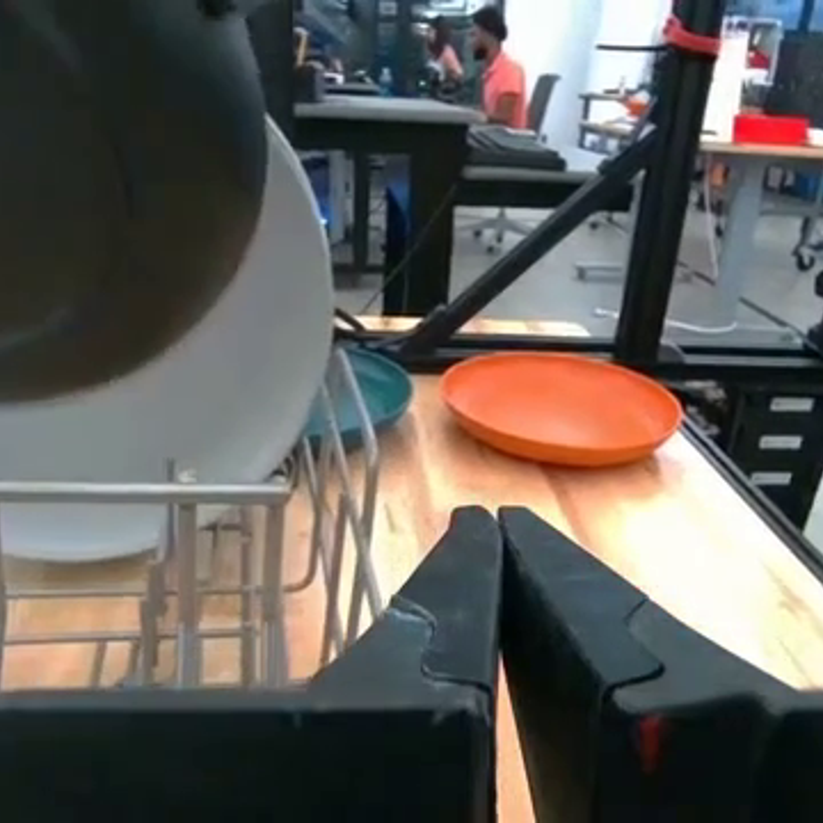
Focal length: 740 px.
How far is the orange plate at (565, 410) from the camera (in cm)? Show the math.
Actual span ≈ 19.0 cm
Edges: (445, 402), (682, 417)
Span in pixels = √((682 - 445)² + (417 - 402)²) = 237 px
Distance = focal length · actual span / span in pixels = 740 · 19.0 / 237 = 59.3 cm
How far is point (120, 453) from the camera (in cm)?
40.0
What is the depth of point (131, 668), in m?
0.337
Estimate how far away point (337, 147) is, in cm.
113.6
